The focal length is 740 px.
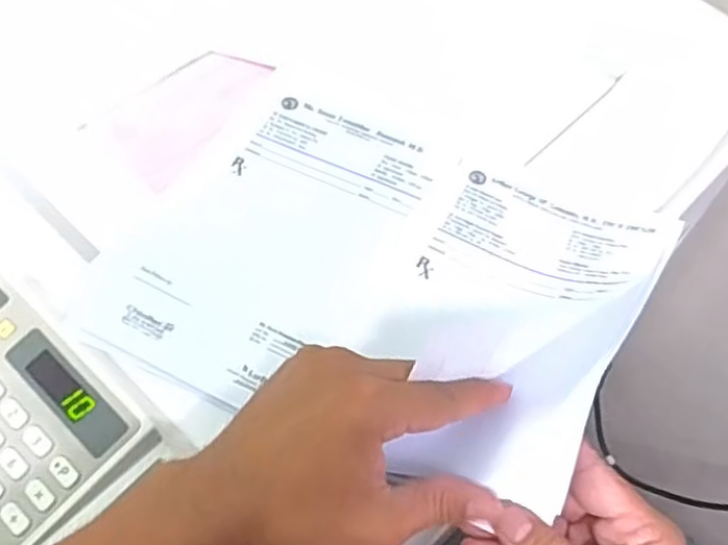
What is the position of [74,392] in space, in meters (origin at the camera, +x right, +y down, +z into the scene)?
(-0.169, 0.071, 0.442)

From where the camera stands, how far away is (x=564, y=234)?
0.45 meters

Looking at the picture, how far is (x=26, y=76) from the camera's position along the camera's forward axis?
0.52 metres

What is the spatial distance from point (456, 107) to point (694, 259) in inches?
16.30

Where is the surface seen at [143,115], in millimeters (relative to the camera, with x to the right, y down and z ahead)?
(-144, -103, 501)

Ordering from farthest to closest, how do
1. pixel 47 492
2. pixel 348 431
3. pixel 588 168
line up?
pixel 588 168
pixel 47 492
pixel 348 431

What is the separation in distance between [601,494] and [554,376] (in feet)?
0.20

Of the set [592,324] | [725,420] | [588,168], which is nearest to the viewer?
[592,324]

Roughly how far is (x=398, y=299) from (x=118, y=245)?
16.6 cm

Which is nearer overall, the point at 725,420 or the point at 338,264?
the point at 338,264

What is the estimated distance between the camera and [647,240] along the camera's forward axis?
430 millimetres

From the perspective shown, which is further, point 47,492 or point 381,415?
point 47,492

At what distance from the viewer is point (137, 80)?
51.8 cm

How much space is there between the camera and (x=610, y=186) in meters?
0.48

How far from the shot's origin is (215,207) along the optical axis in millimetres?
458

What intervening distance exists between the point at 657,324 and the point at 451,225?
0.54 m

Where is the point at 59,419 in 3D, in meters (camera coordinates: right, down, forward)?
(-0.175, 0.085, 0.433)

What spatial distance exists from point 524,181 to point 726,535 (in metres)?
0.97

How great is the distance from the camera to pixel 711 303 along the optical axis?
2.655 feet

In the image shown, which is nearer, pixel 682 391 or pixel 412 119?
pixel 412 119

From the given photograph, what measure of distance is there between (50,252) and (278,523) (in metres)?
0.23

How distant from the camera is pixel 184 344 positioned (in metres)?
0.41

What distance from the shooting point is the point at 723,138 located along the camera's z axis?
1.640 feet
